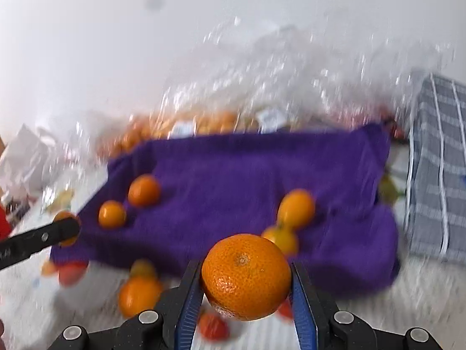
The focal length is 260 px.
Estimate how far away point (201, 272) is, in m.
0.11
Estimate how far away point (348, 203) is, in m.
0.24
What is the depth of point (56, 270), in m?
0.25
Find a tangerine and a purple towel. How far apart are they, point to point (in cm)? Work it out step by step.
Tangerine: at (246, 275), depth ≈ 10.0 cm
Purple towel: at (223, 186), depth ≈ 31.7 cm
Gap across the image ≈ 5.6 cm
Depth gap = 31.7 - 10.0 = 21.7 cm
Distance = sqrt(gap across the image^2 + depth gap^2) = sqrt(5.6^2 + 21.7^2) = 22.4 cm
